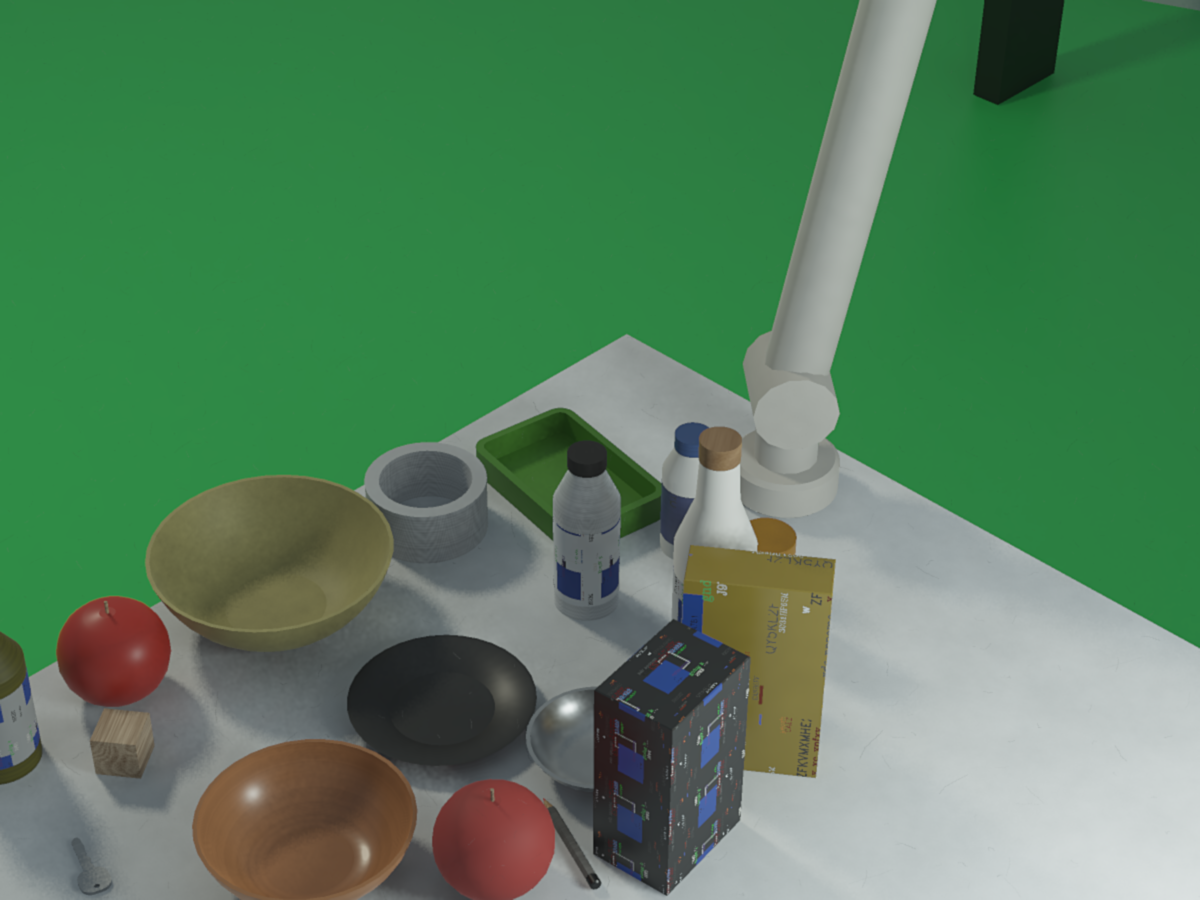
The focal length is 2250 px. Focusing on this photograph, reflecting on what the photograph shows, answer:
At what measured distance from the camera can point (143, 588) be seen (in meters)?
3.070

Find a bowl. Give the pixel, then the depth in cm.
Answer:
[305,822], 157.9 cm

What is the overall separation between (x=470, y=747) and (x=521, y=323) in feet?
6.589

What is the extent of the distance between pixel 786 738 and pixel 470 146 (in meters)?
2.587

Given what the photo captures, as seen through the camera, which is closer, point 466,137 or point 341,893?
point 341,893

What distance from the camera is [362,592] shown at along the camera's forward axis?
1.751 metres

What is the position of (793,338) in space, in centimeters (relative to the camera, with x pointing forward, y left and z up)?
(177.7, -15.3, 8.8)

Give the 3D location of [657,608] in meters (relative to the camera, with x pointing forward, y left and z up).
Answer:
(1.771, -0.045, -0.125)

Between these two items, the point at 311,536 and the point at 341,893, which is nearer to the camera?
the point at 341,893

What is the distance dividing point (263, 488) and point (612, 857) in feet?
1.488

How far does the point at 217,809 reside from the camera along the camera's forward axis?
1551mm

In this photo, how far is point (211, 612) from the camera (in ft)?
5.754

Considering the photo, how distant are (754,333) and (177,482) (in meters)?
0.944

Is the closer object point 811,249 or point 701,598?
point 701,598

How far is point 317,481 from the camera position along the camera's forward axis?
1.800 metres

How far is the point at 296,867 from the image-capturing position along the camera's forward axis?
1.546m

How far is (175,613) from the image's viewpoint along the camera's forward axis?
167.9 cm

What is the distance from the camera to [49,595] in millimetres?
3057
